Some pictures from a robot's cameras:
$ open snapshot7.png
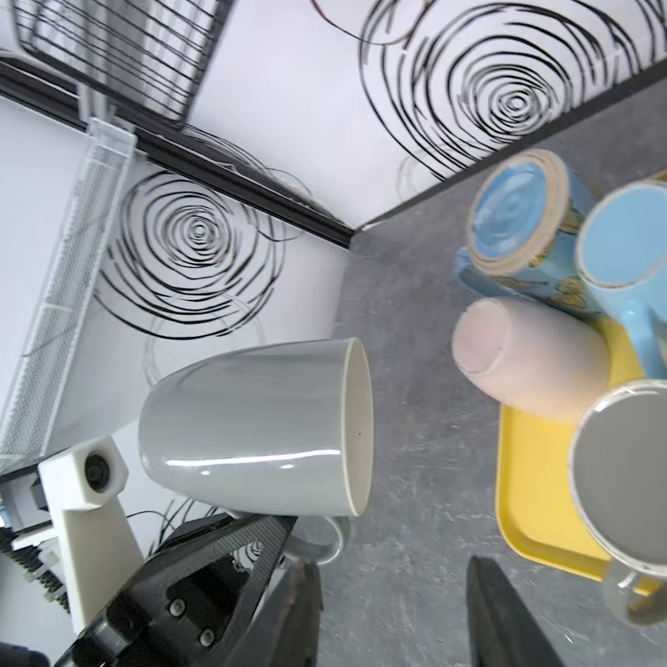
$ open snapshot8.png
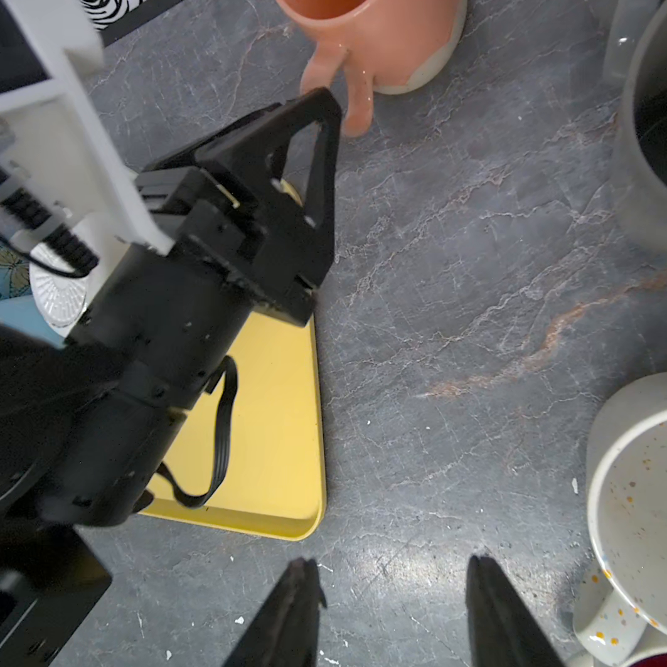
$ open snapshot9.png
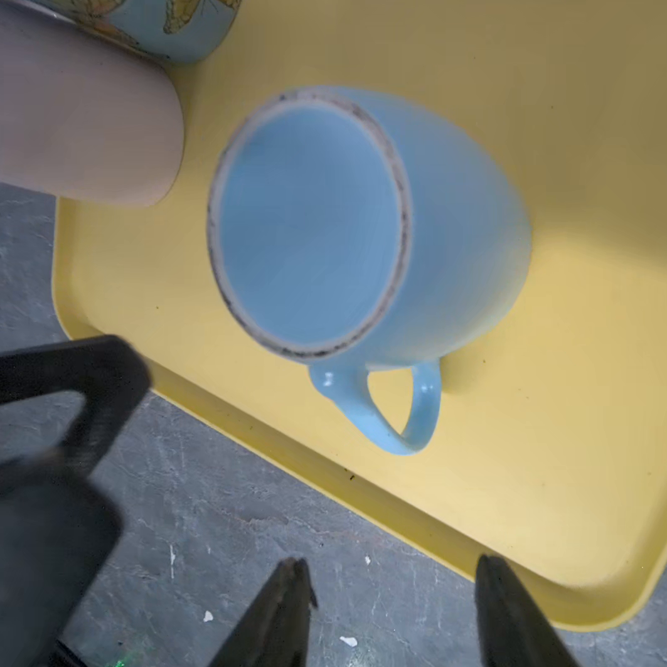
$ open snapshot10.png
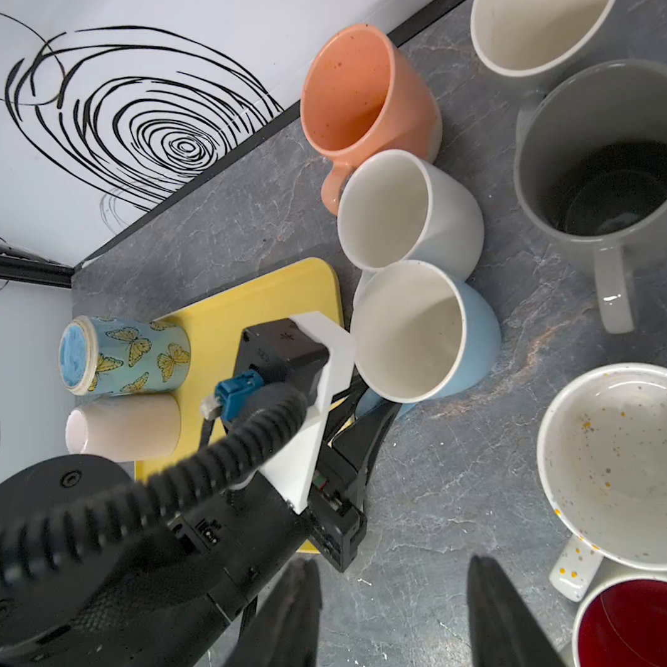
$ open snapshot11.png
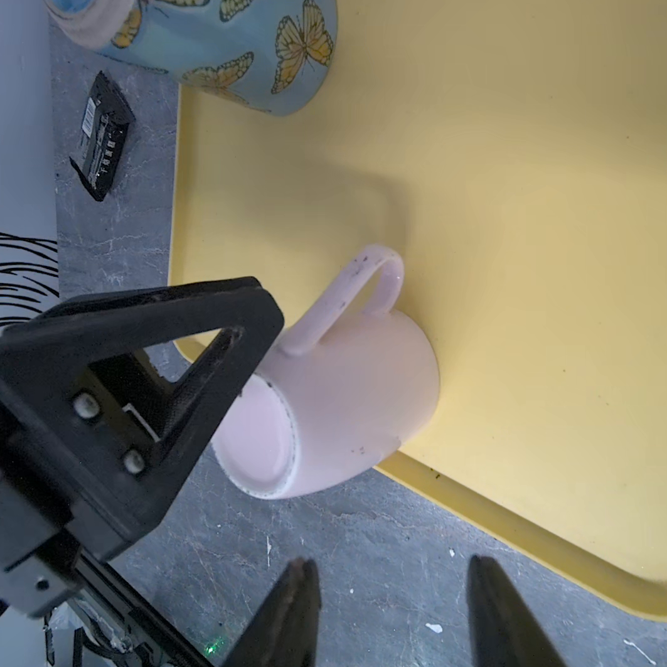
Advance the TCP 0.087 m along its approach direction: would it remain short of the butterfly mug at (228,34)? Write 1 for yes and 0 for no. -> 1
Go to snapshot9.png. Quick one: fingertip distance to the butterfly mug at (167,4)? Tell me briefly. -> 0.235 m.
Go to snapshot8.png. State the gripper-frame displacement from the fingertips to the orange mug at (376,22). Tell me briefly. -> You'd move 0.005 m to the left, 0.123 m up and 0.182 m forward.
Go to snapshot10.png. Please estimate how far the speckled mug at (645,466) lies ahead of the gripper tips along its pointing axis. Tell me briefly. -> Roughly 0.145 m ahead of the tips.
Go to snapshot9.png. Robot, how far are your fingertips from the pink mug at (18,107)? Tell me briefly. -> Roughly 0.226 m.
